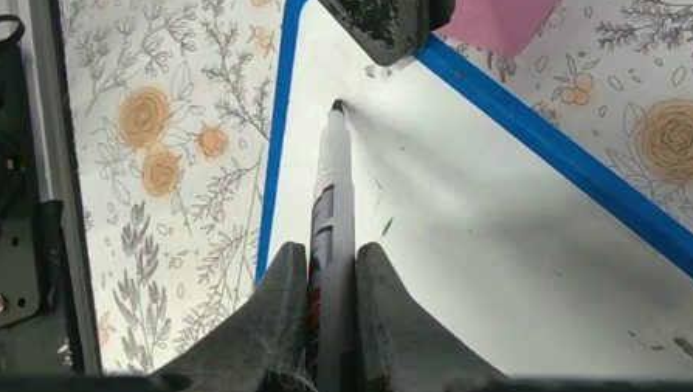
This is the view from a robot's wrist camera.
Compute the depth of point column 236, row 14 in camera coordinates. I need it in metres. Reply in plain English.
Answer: Relative to the camera, point column 236, row 14 sits at a depth of 0.409 metres.
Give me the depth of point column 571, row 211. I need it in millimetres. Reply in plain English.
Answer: The range from the camera to point column 571, row 211 is 147 millimetres.
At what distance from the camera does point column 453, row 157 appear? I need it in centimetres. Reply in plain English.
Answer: Point column 453, row 157 lies at roughly 16.6 centimetres from the camera.
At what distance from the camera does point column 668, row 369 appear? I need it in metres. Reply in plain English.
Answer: The camera sees point column 668, row 369 at a depth of 0.151 metres.
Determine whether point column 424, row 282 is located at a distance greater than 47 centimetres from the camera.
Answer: No
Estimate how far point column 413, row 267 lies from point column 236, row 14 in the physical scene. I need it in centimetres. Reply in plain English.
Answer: The straight-line distance between point column 236, row 14 and point column 413, row 267 is 26.0 centimetres.
